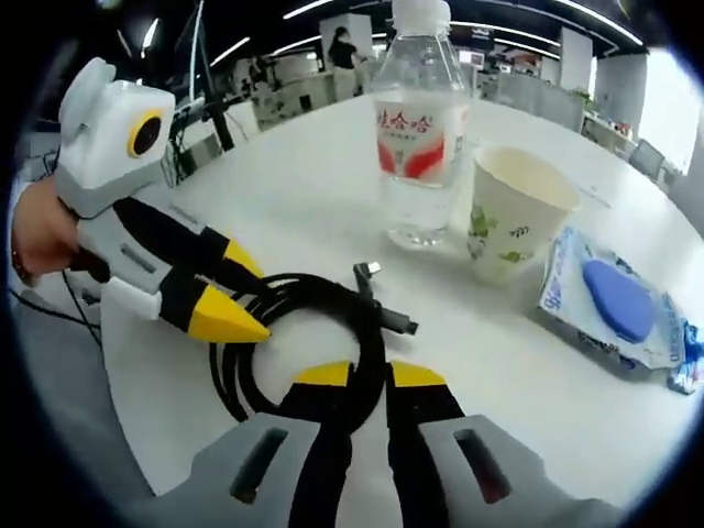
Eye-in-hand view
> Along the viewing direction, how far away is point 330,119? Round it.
Approximately 48 cm
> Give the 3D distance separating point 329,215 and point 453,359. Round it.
Approximately 17 cm
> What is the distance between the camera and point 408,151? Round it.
Approximately 12 cm
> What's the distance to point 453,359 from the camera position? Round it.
Approximately 12 cm
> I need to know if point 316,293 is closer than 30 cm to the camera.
Yes
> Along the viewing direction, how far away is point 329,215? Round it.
Approximately 22 cm
